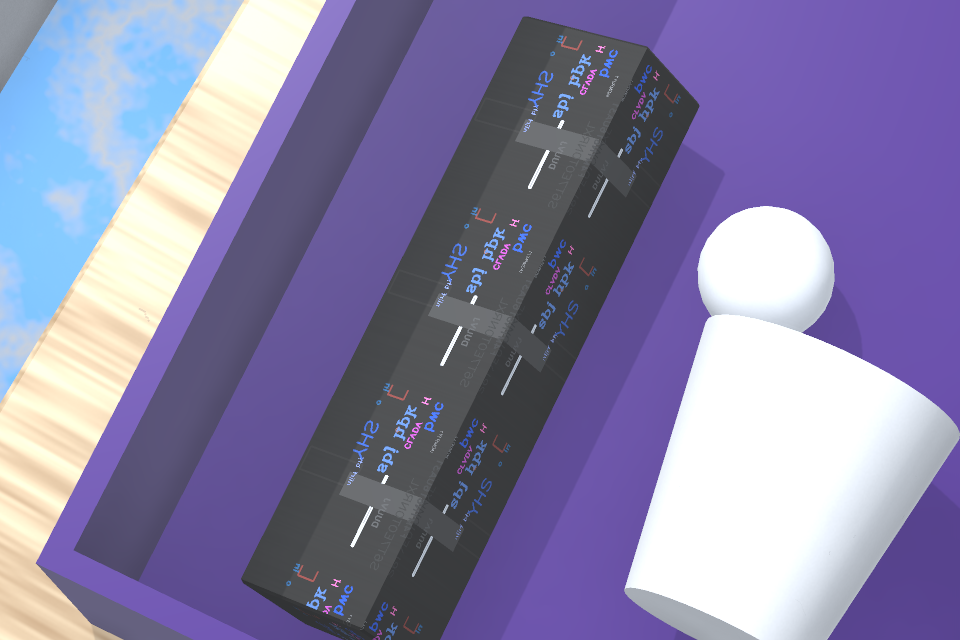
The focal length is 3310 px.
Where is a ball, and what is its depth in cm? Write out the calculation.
Pixel: (767, 268)
Edge pixels: (701, 253), (833, 278)
Apparent span = sqrt((833 - 701)**2 + (278 - 253)**2) = 134 px
Real span ~ 3.9 cm
Distance from the camera = focal length * real span / apparent span = 3310 * 3.9 / 134 = 96.3 cm
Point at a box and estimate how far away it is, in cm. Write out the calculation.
Pixel: (474, 337)
Edge pixels: (386, 290), (565, 379)
Apparent span = sqrt((565 - 386)**2 + (379 - 290)**2) = 200 px
Real span ~ 5.8 cm
Distance from the camera = focal length * real span / apparent span = 3310 * 5.8 / 200 = 96.0 cm
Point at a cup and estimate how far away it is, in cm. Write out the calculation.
Pixel: (780, 485)
Edge pixels: (664, 460), (897, 530)
Apparent span = sqrt((897 - 664)**2 + (530 - 460)**2) = 243 px
Real span ~ 6.7 cm
Distance from the camera = focal length * real span / apparent span = 3310 * 6.7 / 243 = 91.3 cm
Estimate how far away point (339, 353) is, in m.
0.981
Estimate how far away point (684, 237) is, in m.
0.988
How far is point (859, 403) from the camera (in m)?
0.900
